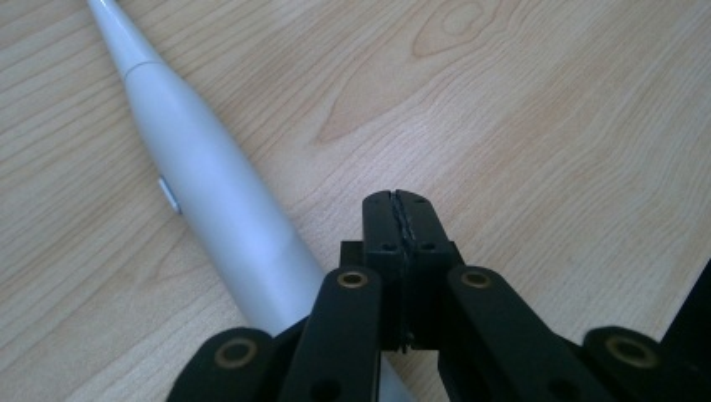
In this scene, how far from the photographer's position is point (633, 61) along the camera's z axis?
0.159m

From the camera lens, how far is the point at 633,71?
0.516 ft

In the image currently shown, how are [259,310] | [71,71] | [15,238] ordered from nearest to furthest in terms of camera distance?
[259,310] < [15,238] < [71,71]

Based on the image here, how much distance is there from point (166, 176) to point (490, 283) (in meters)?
0.101

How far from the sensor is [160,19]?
5.82 inches

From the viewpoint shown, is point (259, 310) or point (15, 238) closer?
point (259, 310)

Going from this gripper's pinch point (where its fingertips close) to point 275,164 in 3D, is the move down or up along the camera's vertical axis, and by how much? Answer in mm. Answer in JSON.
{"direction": "up", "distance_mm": 20}

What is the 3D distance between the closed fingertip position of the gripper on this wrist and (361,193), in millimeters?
19

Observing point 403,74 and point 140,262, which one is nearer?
point 140,262

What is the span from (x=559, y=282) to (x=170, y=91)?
0.482ft

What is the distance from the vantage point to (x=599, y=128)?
145 mm

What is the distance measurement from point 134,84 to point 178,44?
0.030 meters

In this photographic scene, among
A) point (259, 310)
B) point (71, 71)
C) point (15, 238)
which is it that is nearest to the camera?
point (259, 310)

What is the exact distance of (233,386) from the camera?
50 millimetres

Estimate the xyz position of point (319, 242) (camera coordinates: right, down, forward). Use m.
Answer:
(-0.012, 0.014, 0.121)

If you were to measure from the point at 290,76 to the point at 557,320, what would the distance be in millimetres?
129

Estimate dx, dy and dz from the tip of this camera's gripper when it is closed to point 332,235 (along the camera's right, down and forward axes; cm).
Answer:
(-1.7, 0.4, 0.9)

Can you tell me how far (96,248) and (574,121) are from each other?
18.0cm

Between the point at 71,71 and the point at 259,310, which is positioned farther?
the point at 71,71

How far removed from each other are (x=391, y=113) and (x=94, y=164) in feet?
0.352

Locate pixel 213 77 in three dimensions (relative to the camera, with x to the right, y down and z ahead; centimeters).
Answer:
(-5.5, -4.8, 14.0)

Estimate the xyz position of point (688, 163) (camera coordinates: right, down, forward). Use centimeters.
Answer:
(13.1, -1.5, 14.3)

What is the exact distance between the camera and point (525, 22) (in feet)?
0.533

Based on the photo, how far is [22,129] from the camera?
5.00 inches

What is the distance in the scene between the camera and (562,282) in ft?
0.402

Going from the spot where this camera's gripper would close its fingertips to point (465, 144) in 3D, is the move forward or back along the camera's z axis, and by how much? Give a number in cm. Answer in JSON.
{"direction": "forward", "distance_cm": 2.5}

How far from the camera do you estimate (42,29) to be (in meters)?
0.142
